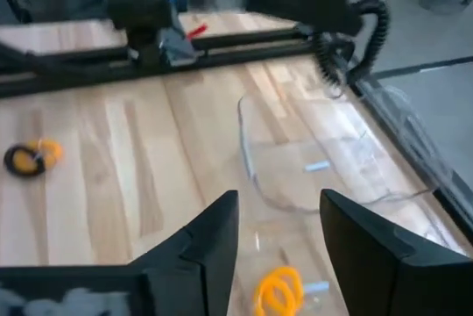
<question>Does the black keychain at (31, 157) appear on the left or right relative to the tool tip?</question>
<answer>Left</answer>
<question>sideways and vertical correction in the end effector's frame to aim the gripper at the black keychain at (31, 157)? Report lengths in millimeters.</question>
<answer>Left 308mm, down 77mm</answer>
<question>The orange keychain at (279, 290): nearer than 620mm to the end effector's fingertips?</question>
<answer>Yes</answer>
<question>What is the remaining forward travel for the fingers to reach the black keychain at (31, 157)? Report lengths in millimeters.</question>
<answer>Around 249mm</answer>
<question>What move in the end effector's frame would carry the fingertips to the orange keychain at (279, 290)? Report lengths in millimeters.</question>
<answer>Right 15mm, down 206mm, forward 159mm</answer>
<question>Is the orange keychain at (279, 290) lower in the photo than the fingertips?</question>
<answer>Yes</answer>
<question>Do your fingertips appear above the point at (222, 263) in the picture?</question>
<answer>Yes</answer>
